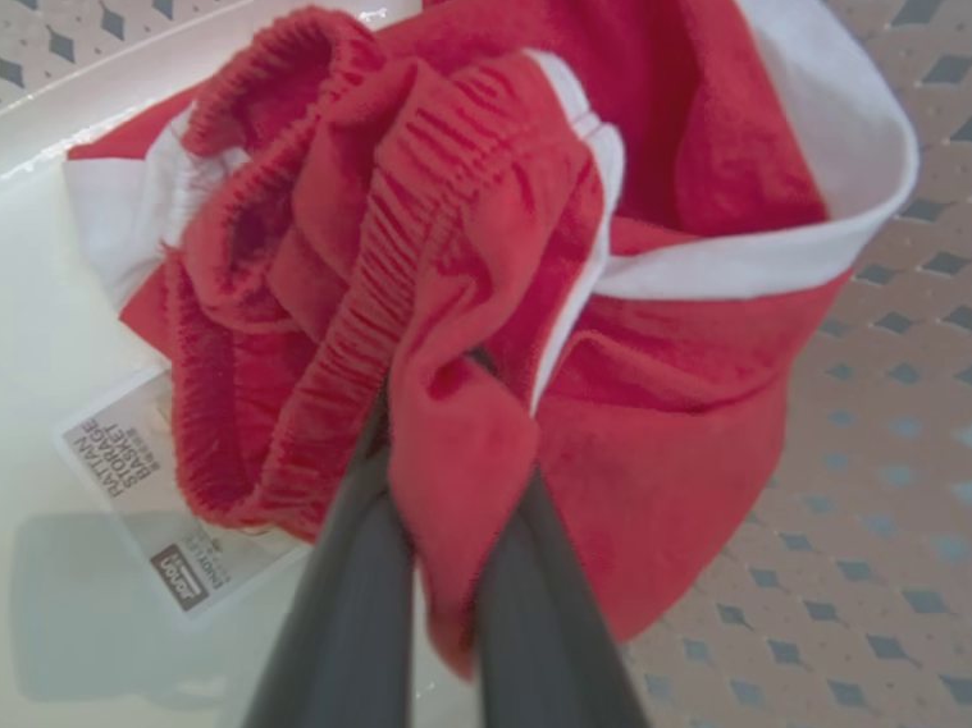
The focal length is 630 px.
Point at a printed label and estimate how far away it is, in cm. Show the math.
Location: (217, 562)
Endpoints: (107, 395), (246, 590)
Size in pixels = sqrt((246 - 107)^2 + (590 - 395)^2) = 239 px
Physical size: about 6.7 cm
Distance from the camera = focal length * physical size / size in pixels = 630 * 6.7 / 239 = 17.7 cm
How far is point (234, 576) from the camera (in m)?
0.176
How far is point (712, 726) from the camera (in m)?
0.130
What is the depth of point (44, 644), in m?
0.166
